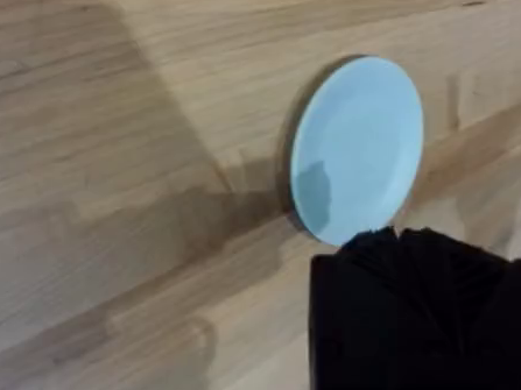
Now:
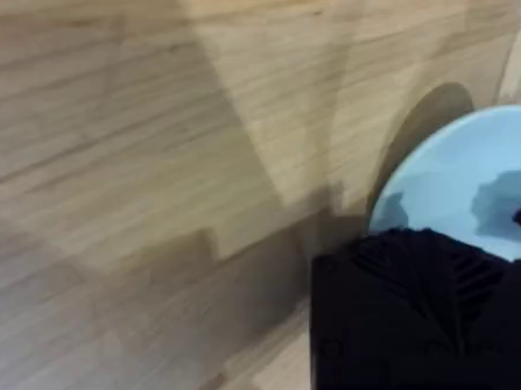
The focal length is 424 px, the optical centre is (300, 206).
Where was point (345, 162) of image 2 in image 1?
[258, 110]
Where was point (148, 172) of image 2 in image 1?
[74, 96]
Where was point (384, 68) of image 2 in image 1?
[284, 33]
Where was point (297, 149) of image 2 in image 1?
[206, 93]
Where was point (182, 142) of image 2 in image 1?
[99, 76]
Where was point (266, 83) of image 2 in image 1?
[167, 38]
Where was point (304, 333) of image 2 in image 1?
[242, 260]
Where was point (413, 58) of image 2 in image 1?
[315, 27]
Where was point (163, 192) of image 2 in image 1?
[88, 112]
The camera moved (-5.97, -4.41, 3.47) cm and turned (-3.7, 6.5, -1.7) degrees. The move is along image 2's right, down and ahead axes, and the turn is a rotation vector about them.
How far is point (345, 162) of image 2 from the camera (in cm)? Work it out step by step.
Match in image 1: (258, 110)
Lens distortion: small
Corrected for the turn = (258, 110) rotated by (3.7, -6.5, 1.7) degrees = (211, 77)
Parallax in x = 211 - 345 = -134 px
Pixels from centre = 211 - 300 = -89 px
Depth = (focal length * move right - pixels from centre * move ahead) / parallax = (424 * (-5.97) - (-89) * 3.47) / (-134) = (-2531.28 - (-308.83)) / (-134) = -2222.45 / (-134) = 16.6 cm
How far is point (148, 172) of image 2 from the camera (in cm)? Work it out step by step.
Match in image 1: (74, 96)
Lens distortion: small
Corrected for the turn = (74, 96) rotated by (3.7, -6.5, 1.7) degrees = (7, 49)
Parallax in x = 7 - 148 = -141 px
Pixels from centre = 7 - 300 = -293 px
Depth = (focal length * move right - pixels from centre * move ahead) / parallax = (424 * (-5.97) - (-293) * 3.47) / (-141) = (-2531.28 - (-1016.71)) / (-141) = -1514.57 / (-141) = 10.7 cm
